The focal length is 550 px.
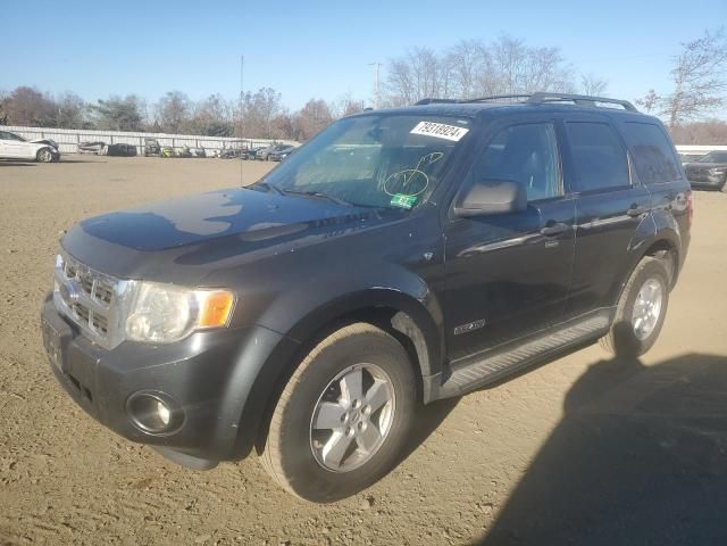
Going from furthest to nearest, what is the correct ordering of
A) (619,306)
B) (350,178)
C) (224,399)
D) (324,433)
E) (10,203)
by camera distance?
(10,203) → (619,306) → (350,178) → (324,433) → (224,399)

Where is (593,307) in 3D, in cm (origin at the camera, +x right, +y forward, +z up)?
(169, 401, -25)

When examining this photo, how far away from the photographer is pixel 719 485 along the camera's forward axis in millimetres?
2816

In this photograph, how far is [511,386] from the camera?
3.96 meters

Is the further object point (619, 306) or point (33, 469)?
point (619, 306)

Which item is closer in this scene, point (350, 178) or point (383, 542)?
point (383, 542)

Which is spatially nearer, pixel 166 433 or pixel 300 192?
pixel 166 433

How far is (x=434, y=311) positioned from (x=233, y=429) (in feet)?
3.81

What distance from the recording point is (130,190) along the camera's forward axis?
16750 mm

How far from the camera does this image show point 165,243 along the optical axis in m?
2.38

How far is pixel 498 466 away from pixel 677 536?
86 centimetres

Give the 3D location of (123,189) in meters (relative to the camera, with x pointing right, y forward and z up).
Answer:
(-7.49, 17.03, 2.60)

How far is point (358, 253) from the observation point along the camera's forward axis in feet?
8.31

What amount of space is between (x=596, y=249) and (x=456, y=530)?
2218 mm

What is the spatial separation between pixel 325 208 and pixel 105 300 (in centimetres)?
119

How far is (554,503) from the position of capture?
2650 millimetres

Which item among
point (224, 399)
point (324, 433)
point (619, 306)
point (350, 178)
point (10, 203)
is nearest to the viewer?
point (224, 399)

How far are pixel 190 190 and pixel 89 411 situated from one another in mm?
15404

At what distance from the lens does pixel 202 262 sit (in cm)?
223

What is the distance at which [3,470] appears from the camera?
2.74 m

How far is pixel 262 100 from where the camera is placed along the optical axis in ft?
118

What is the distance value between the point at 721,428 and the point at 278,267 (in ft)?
9.69

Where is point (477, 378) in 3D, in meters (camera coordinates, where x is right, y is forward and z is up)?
(0.65, 3.12, -0.60)
